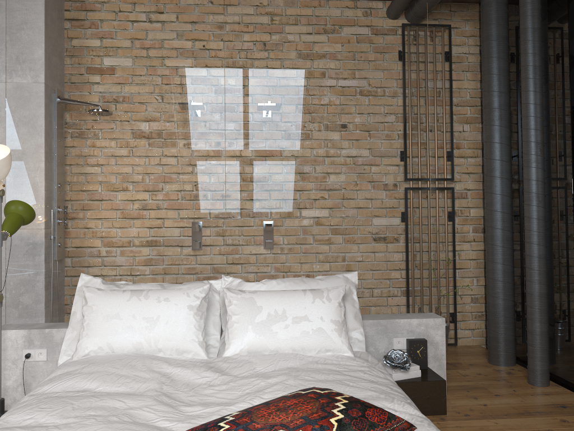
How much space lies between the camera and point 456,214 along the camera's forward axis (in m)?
4.54

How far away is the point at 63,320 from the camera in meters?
3.21

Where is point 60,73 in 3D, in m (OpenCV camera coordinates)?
(-1.48, -0.93, 3.25)

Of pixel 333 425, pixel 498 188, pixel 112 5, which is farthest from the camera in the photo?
pixel 498 188

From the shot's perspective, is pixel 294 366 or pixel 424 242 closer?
pixel 294 366

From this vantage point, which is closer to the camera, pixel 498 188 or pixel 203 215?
pixel 203 215

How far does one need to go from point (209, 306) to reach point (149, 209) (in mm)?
788

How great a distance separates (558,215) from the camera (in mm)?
3460

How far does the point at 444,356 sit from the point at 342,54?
2118 mm

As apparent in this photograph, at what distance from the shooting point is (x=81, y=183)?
128 inches

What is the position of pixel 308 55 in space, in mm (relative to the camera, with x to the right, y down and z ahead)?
(147, -1088, 3391)

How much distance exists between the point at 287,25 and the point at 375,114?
2.80 ft

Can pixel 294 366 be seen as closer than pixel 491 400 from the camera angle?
Yes

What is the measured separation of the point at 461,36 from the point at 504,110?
1096mm

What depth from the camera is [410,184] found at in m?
3.43

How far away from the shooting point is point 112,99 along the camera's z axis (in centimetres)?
328

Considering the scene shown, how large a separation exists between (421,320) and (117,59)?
103 inches

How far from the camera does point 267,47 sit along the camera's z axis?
11.1 feet

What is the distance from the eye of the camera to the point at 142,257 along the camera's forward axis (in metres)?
3.26

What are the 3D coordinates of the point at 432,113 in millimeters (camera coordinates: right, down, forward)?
(1304, -917, 4457)

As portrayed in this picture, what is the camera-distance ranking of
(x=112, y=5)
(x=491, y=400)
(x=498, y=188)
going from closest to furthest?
(x=491, y=400) → (x=112, y=5) → (x=498, y=188)

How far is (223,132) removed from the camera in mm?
3329

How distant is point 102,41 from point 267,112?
1174 millimetres
